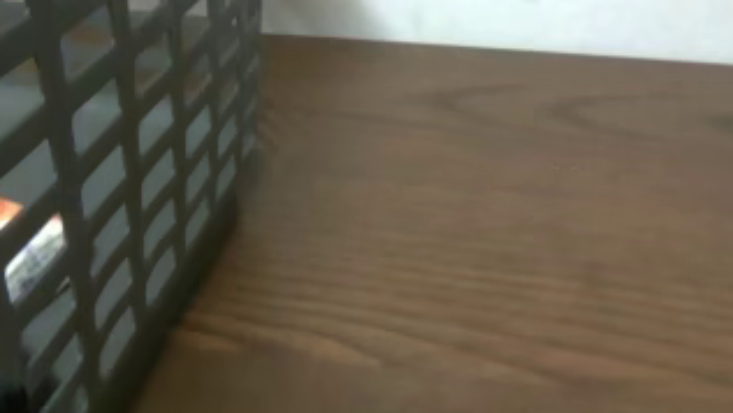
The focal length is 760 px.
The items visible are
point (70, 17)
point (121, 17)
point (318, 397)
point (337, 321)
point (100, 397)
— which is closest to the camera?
point (70, 17)

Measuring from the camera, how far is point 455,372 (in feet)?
1.067

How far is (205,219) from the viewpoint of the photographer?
0.353 m

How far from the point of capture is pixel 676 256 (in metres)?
0.385

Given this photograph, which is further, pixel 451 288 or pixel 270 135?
pixel 270 135

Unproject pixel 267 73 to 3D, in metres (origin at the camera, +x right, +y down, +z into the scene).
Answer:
(-0.074, -0.101, 0.566)

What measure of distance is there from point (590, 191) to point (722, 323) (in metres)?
0.114

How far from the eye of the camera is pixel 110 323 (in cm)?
26.5

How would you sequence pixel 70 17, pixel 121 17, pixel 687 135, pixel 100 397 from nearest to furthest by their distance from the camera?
pixel 70 17
pixel 121 17
pixel 100 397
pixel 687 135

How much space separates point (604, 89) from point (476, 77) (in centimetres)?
9.3

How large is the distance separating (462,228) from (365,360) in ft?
0.350

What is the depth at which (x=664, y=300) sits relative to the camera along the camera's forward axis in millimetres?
359

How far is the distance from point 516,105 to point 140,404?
322 mm

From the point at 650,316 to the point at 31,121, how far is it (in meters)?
0.281

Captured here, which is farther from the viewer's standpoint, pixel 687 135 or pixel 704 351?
pixel 687 135

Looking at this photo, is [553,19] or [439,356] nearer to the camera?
[439,356]

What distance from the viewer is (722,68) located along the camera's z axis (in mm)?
568

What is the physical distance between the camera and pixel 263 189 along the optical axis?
44.1 cm

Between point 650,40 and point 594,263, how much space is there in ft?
0.869

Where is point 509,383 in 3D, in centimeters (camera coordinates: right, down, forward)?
(6.0, 7.4, 32.0)

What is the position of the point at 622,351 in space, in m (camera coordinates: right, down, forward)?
(0.114, 0.064, 0.334)

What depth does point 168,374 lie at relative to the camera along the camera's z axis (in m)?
0.326

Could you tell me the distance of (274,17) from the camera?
603 mm
